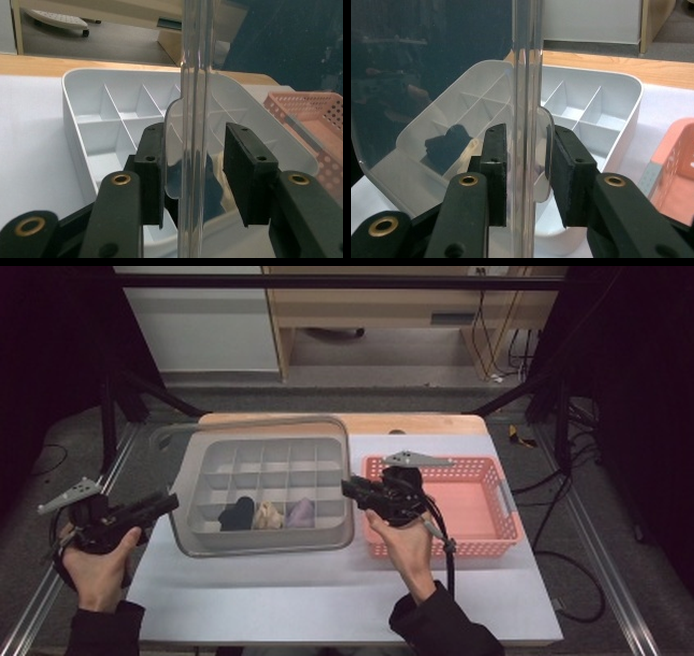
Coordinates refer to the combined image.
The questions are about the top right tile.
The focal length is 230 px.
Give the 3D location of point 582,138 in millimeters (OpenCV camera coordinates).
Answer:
(80, 12, 317)

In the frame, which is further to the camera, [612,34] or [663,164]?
[612,34]

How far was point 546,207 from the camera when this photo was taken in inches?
11.32

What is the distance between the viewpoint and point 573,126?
0.312 m

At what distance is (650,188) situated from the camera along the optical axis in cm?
19.6

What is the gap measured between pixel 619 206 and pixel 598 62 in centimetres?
50.0

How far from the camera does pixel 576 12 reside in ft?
4.782

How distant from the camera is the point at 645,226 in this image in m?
0.054

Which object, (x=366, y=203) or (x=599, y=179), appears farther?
(x=366, y=203)

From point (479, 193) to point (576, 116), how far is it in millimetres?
339

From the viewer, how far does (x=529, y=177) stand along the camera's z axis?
0.091m

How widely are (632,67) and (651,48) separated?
1.187m

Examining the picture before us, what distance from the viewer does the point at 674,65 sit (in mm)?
438

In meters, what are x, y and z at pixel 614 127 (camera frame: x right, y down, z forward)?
(0.134, -0.002, 0.347)

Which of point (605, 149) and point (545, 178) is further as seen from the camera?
point (605, 149)

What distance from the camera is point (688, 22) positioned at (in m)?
1.520
